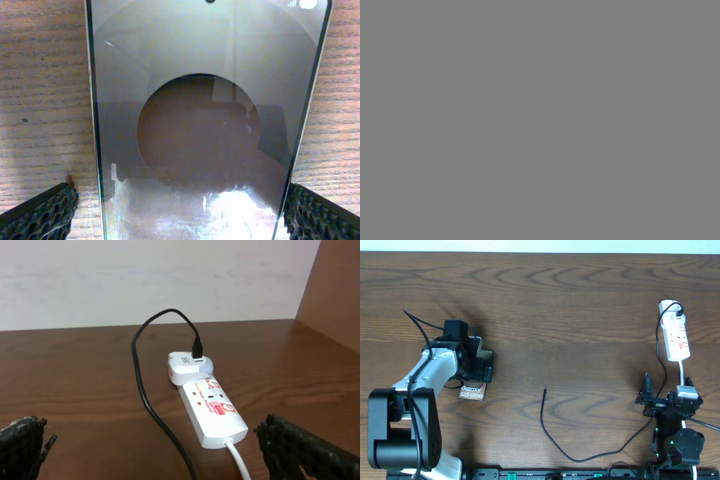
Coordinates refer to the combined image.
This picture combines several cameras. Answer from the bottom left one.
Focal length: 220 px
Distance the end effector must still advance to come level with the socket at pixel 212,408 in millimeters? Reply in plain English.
Projected onto the approach axis, the distance from the fingertips to the socket at pixel 212,408 comes to 171mm.
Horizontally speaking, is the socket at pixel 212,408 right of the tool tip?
yes
